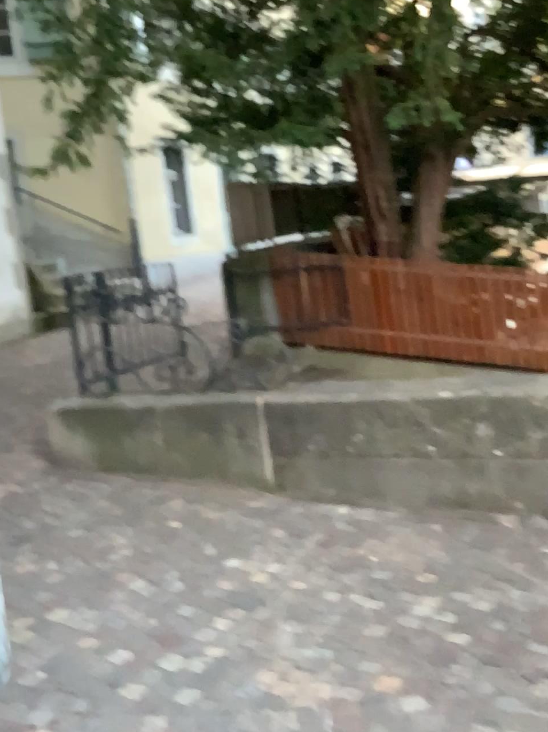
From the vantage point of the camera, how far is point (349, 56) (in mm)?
4576

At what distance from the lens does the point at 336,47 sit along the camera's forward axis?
4.59 m

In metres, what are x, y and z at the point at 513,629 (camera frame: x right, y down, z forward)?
(0.90, 0.98, 3.49)

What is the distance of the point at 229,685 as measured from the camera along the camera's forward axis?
3.26 meters

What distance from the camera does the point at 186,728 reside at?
3007 mm

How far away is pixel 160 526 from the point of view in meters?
5.00

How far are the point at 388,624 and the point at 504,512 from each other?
1.20 metres

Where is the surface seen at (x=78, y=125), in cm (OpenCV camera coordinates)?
(-99, -122, 471)

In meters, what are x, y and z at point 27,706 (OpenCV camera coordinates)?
(-0.85, 1.17, 3.30)

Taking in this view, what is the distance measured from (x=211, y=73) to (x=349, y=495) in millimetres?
2340

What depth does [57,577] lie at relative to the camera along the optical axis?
174 inches

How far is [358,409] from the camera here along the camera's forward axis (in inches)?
193

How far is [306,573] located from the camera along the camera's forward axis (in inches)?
166

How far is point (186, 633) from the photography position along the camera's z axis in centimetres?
370
